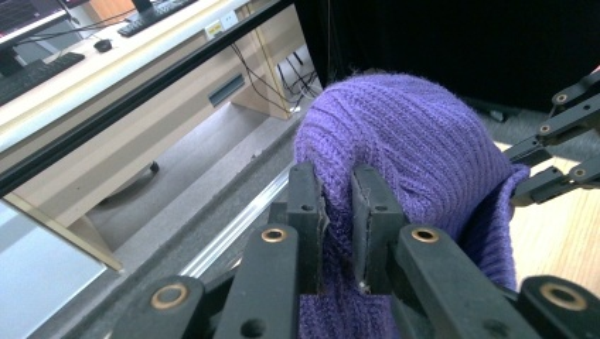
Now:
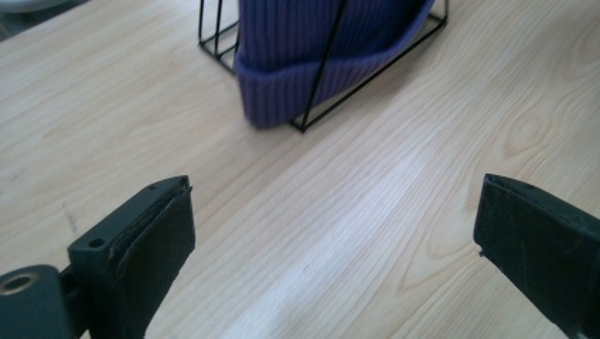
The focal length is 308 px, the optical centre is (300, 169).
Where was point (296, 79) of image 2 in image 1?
out of view
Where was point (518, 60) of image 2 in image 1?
out of view
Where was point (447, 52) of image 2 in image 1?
out of view
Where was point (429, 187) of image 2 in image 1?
out of view
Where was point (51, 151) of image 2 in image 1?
out of view
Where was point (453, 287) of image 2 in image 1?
out of view
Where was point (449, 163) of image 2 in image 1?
out of view
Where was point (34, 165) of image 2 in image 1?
out of view
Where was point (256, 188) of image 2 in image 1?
out of view
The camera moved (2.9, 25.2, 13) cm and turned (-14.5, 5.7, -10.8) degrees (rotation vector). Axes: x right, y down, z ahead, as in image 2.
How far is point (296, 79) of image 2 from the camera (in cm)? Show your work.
Same point in image 1: out of view, so can't triangulate
Estimated depth ≈ 21.6 cm
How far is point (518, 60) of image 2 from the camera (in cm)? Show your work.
Same point in image 1: out of view, so can't triangulate
Estimated depth ≈ 26.6 cm
